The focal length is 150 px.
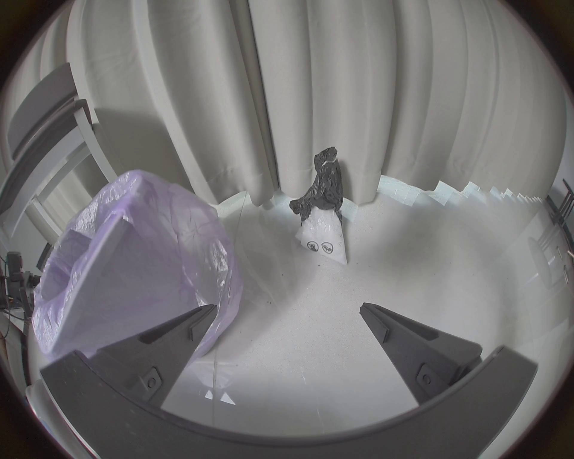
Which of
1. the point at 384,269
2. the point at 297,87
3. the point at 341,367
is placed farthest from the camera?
the point at 384,269

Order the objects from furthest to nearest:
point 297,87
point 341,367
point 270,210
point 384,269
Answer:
point 270,210, point 384,269, point 297,87, point 341,367

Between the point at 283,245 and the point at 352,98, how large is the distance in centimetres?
32.3

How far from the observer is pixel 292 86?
0.685 ft

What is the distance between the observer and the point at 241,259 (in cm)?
33.3

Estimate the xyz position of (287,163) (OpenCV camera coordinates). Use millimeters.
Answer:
(3, -148, 330)

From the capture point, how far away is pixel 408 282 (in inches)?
9.60

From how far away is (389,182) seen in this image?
437 millimetres

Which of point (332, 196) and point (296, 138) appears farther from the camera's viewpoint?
point (296, 138)

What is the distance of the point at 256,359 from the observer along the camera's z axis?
0.203 m

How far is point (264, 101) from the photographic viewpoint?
0.836ft

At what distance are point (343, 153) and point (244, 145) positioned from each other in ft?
0.672

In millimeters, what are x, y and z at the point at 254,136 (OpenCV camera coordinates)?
(-64, -185, 275)

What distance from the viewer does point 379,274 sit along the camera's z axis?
0.269 m

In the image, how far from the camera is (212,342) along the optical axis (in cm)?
21.0

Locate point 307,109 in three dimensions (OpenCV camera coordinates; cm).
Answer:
(3.8, -22.2, 23.9)

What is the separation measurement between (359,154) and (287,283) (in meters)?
0.295

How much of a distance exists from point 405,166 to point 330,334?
0.451 m

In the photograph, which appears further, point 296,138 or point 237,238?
point 237,238

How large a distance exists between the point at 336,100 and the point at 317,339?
1.364 feet

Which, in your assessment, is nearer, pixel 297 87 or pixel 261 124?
pixel 297 87

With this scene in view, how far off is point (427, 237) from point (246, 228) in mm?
457

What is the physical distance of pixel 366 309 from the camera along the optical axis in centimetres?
8.7
